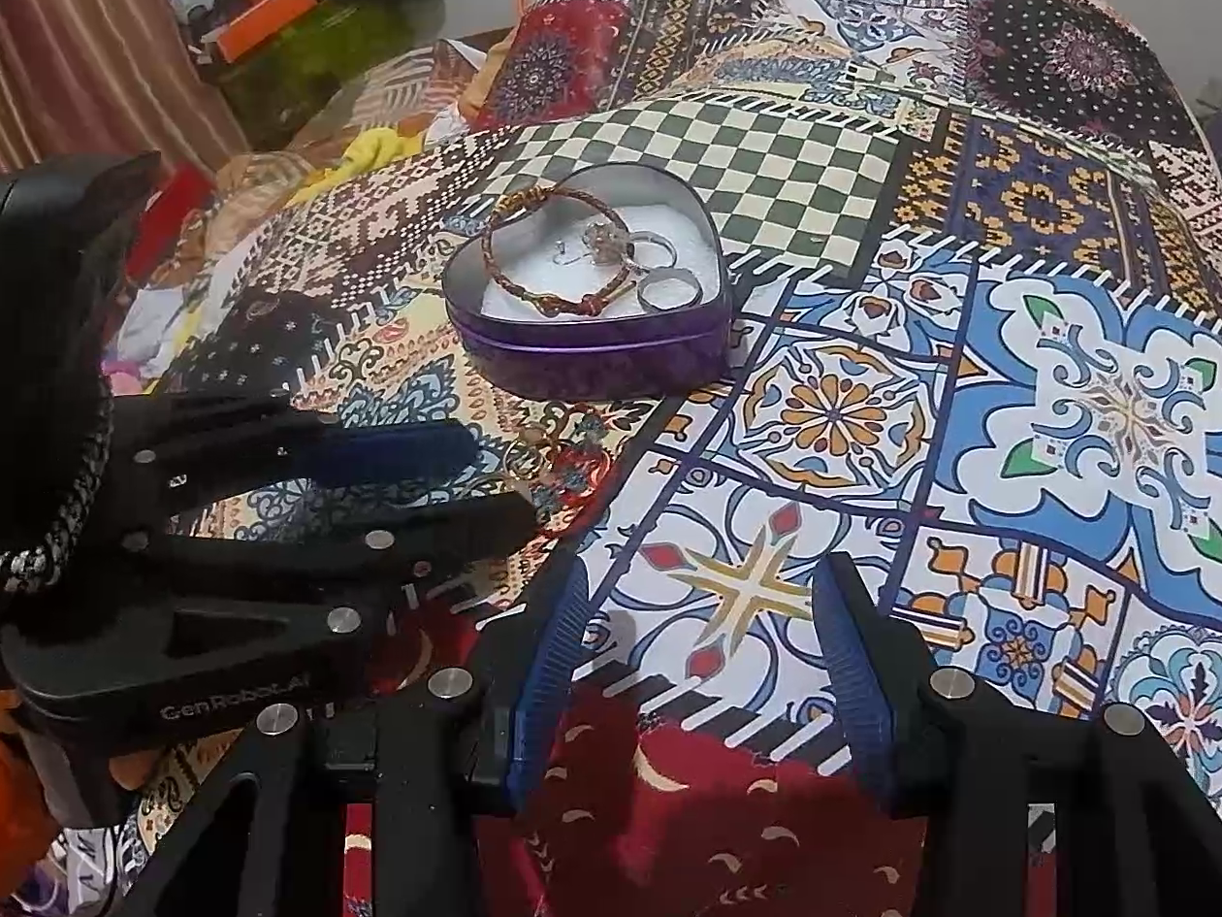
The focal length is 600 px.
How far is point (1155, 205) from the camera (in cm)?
24.0
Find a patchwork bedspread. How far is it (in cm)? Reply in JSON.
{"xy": [1011, 377], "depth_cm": 18.2}
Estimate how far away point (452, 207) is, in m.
0.293
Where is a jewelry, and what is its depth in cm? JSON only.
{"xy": [682, 277], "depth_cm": 20.0}
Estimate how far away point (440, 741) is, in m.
0.065
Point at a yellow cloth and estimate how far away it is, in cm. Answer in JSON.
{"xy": [380, 145], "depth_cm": 58.3}
